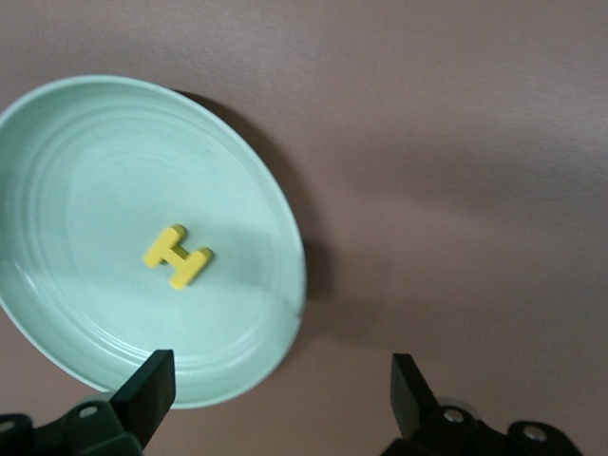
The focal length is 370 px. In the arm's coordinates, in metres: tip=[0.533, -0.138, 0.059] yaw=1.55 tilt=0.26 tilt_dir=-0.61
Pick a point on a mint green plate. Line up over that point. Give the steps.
Mint green plate: pixel (112, 159)
Spot straight below the gripper: (297, 327)
Gap right in the image ≈ -0.110 m
Gap up in the image ≈ 0.088 m
Image right, in the arm's axes = (cos(yaw), sin(yaw)) = (cos(1.55), sin(1.55)) = (0.021, 1.000)
Image up, in the arm's axes = (-sin(yaw), cos(yaw)) = (-1.000, 0.021)
Move = gap right × image right + gap up × image up = -0.110 × (0.021, 1.000) + 0.088 × (-1.000, 0.021) = (-0.090, -0.108) m
New position = tip + move = (0.533, -0.138) + (-0.090, -0.108) = (0.443, -0.246) m
Length of the move = √((-0.090)² + (-0.108)²) = 0.141 m
Lined up before moving (within 0.02 m)? 0.141 ≥ 0.02, so no
